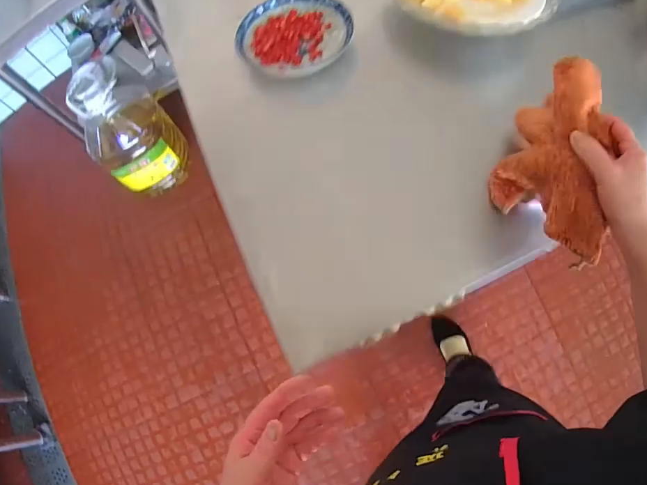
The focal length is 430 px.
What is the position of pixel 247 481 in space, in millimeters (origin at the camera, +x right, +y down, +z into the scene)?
(-67, 196, 316)

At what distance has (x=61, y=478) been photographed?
4.198ft

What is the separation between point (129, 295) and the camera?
55.63 inches

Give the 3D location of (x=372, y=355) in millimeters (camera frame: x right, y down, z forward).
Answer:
(144, 333, 1240)

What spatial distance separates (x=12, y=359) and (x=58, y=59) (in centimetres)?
181.9

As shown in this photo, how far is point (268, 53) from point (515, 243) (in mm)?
455

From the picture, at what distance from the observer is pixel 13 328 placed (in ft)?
4.812

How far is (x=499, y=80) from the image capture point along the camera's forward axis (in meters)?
0.621

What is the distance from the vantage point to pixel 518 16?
1.732 feet

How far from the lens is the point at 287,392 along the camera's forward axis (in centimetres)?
36.2

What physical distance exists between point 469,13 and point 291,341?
51.0 centimetres

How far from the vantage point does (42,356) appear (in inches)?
56.02

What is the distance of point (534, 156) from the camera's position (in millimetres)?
396

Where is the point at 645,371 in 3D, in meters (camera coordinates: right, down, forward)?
(0.305, 0.114, 0.312)

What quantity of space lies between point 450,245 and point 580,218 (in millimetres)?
216

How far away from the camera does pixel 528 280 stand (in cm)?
125.7
